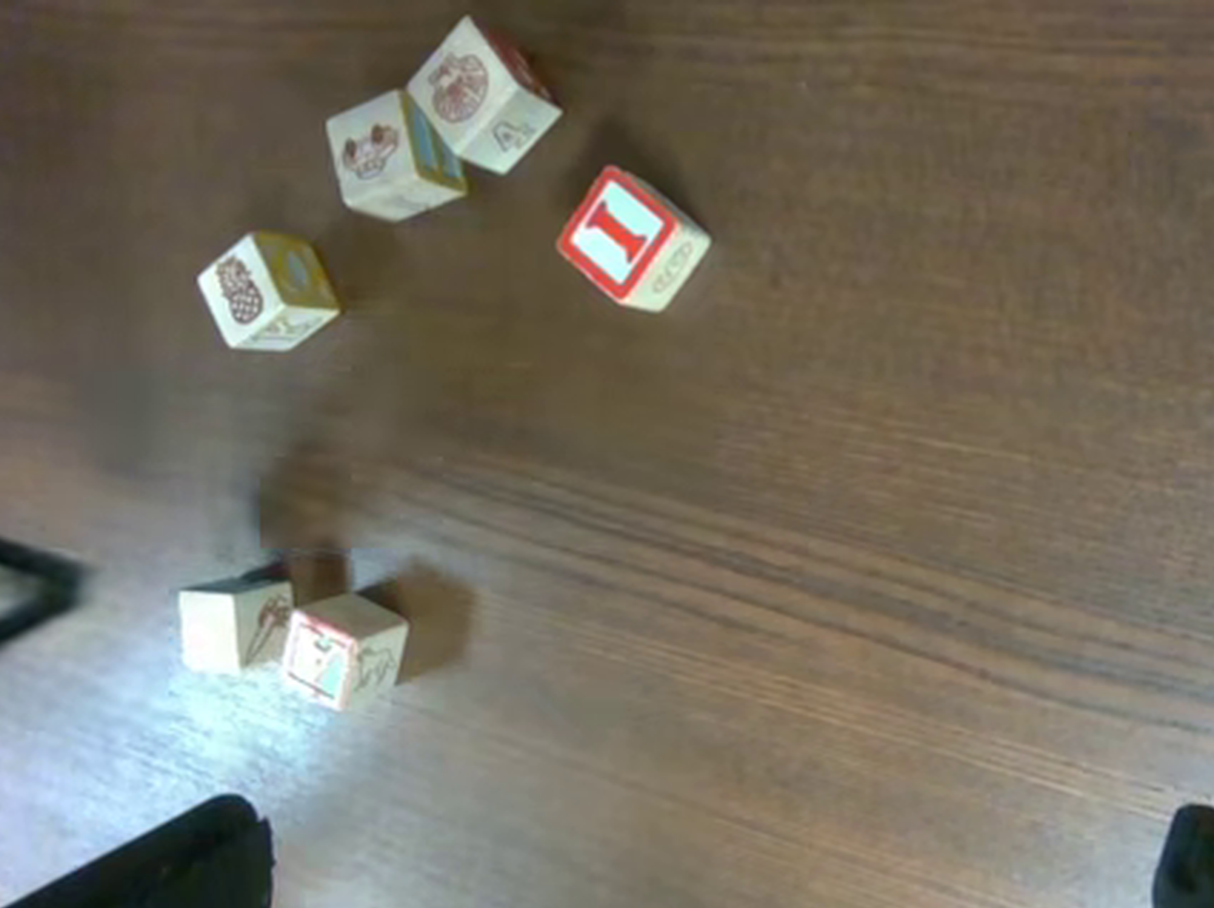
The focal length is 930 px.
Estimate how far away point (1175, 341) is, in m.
0.258
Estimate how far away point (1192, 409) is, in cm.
25.8
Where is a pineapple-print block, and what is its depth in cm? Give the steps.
Pixel: (269, 295)
Edges: (214, 319), (322, 265)
Size in pixels = √((322 - 214)² + (319 - 265)²) = 121 px
Physical size ≈ 4.3 cm
Distance = focal length · physical size / size in pixels = 930 · 4.3 / 121 = 33.0 cm
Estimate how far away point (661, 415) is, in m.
0.313
